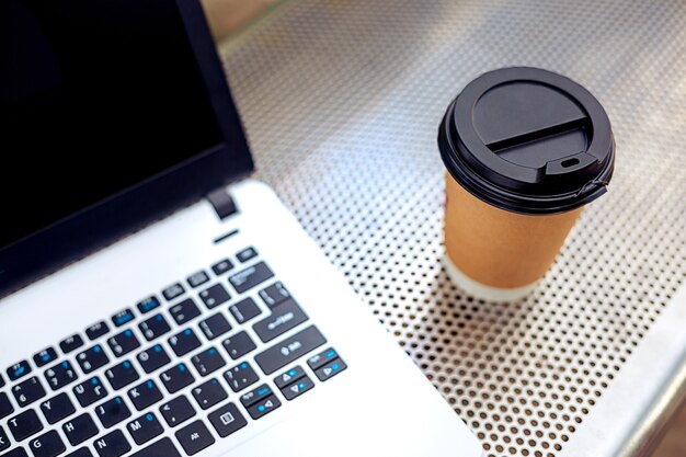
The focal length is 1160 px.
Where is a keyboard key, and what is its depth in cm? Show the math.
Location: (289, 350)
Edges: (260, 365), (320, 333)
Apparent span = sqrt((320 - 260)**2 + (365 - 333)**2) = 68 px
Actual span ~ 3.6 cm
Depth = focal length * actual span / apparent span = 1160 * 3.6 / 68 = 61.4 cm
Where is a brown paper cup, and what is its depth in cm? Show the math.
Location: (517, 175)
Edges: (482, 296), (548, 72)
Apparent span = sqrt((548 - 482)**2 + (296 - 72)**2) = 234 px
Actual span ~ 11.8 cm
Depth = focal length * actual span / apparent span = 1160 * 11.8 / 234 = 58.5 cm
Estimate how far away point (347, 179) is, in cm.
73.1
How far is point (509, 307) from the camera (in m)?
0.669
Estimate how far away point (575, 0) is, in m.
0.820
